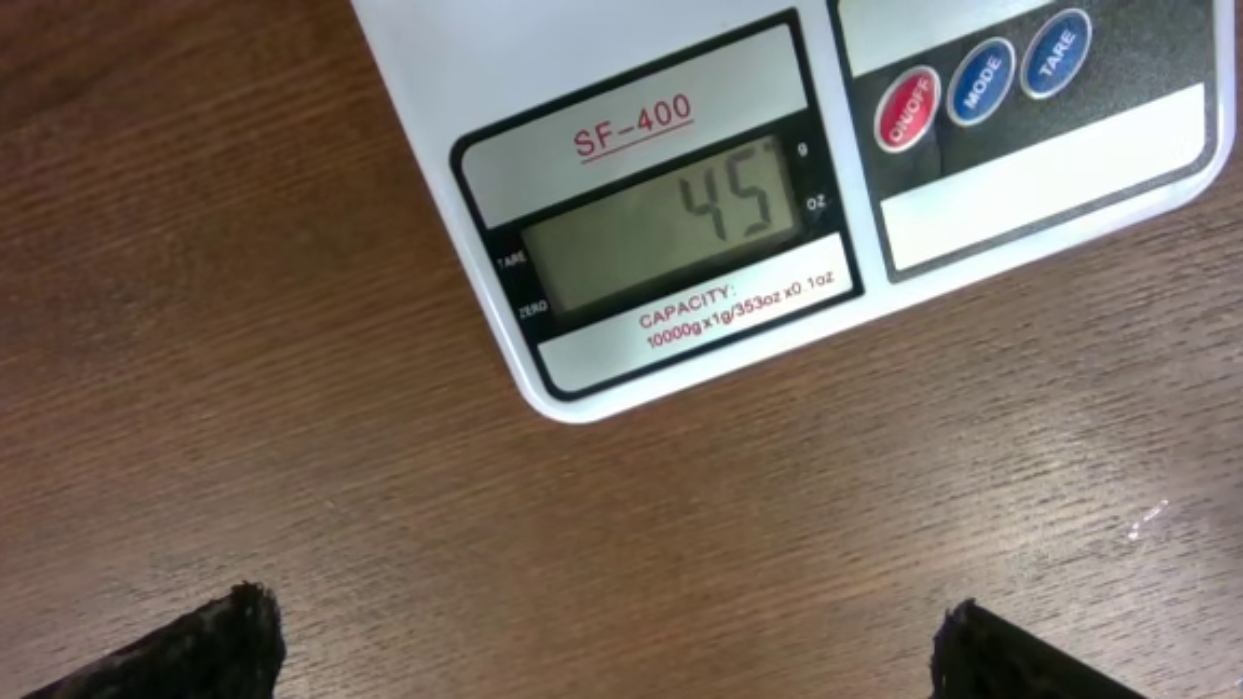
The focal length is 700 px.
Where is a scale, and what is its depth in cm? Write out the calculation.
Position in the image: (732, 173)
Edges: (441, 211), (1159, 211)
Size in pixels = 1159 - 441 = 718 px
True size ~ 14.6 cm
Distance from the camera = focal length * true size / size in pixels = 700 * 14.6 / 718 = 14.2 cm
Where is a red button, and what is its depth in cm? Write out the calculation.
Position in the image: (909, 104)
Edges: (883, 96), (931, 120)
Size in pixels = sqrt((931 - 883)**2 + (120 - 96)**2) = 54 px
True size ~ 1.1 cm
Distance from the camera = focal length * true size / size in pixels = 700 * 1.1 / 54 = 14.3 cm
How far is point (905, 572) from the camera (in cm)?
17.7
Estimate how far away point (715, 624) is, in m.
0.179
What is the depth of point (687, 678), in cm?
18.3
